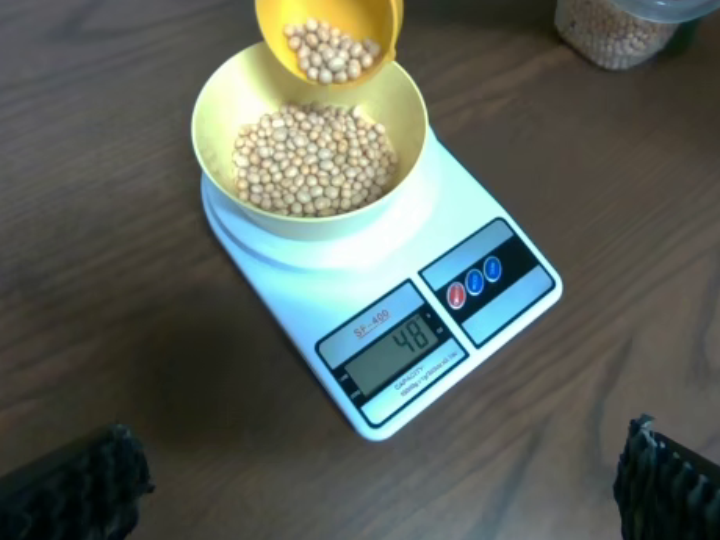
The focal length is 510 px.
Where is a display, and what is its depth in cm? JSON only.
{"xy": [401, 348], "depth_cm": 27.8}
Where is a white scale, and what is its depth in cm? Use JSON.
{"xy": [398, 301], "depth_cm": 28.6}
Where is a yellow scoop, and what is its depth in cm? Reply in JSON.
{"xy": [370, 24], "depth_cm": 27.1}
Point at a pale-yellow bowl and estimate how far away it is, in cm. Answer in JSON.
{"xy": [251, 85], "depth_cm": 28.3}
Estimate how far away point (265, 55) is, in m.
0.28
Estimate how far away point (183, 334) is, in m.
0.29
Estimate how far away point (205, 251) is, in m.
0.31
